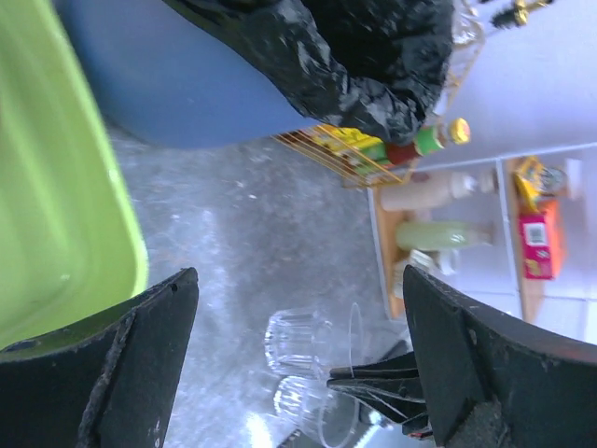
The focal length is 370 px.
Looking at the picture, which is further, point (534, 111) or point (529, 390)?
point (534, 111)

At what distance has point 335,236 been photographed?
63.5 cm

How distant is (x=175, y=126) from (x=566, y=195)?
0.652 metres

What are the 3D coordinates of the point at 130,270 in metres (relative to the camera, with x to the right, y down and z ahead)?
(-0.146, 0.038, 0.304)

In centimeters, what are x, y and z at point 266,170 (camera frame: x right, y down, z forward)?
(-5.4, -7.8, 52.1)

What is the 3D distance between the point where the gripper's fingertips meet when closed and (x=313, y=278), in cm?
44.3

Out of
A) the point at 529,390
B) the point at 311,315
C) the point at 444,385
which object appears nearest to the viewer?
the point at 529,390

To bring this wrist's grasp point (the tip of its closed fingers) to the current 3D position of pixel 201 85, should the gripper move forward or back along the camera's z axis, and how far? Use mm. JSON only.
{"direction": "forward", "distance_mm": 92}

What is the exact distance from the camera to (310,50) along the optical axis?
0.170 m

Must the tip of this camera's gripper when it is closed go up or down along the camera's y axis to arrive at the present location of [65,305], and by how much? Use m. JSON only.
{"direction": "down", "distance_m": 0.052}

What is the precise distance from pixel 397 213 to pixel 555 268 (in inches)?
11.82

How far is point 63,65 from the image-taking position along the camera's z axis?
266 mm

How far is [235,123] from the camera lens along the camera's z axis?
0.929ft

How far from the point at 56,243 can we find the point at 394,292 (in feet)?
1.960

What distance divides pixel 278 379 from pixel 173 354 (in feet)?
1.436

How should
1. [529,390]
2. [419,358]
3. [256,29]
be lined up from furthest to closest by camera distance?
[256,29]
[419,358]
[529,390]

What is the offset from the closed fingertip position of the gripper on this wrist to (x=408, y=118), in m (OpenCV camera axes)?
(0.069, -0.088, 0.084)

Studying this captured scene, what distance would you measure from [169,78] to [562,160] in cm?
66.7

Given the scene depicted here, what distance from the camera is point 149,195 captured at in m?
0.392

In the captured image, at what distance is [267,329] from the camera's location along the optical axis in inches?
20.02

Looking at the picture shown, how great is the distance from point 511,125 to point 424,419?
0.665 metres

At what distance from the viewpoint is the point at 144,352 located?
3.87 inches

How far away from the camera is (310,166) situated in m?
0.594

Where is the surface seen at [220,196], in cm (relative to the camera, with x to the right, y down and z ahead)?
(-10.5, -3.6, 46.0)

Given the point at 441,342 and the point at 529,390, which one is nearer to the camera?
the point at 529,390

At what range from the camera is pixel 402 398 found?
1.020ft

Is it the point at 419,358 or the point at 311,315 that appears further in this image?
the point at 311,315
